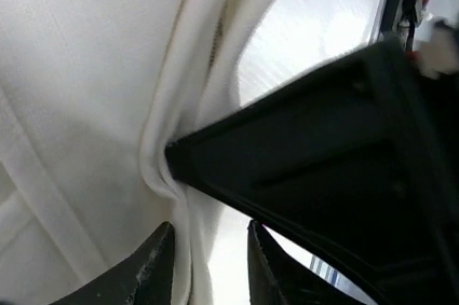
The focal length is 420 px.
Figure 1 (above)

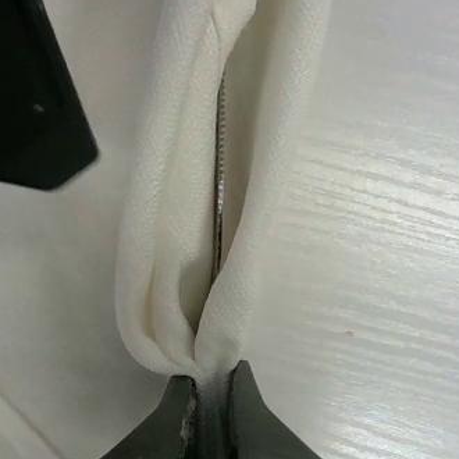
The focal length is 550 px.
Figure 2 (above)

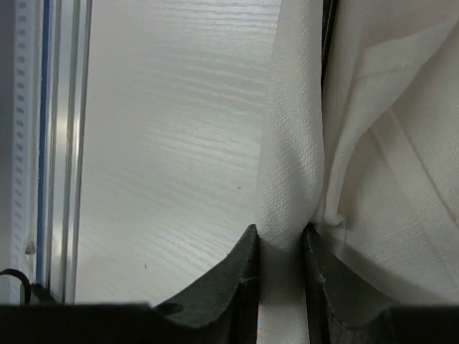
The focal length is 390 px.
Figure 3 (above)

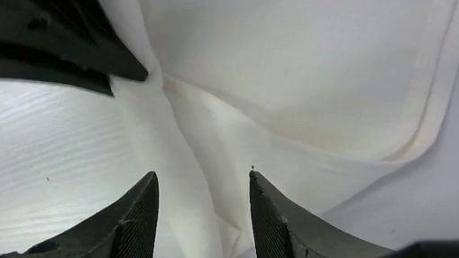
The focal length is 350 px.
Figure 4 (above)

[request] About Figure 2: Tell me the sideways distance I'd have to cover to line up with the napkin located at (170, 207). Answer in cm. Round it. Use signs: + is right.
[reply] -1
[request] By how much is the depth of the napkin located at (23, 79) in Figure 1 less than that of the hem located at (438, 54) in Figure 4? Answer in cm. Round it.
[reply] 7
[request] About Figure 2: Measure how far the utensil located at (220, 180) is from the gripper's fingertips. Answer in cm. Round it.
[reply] 5
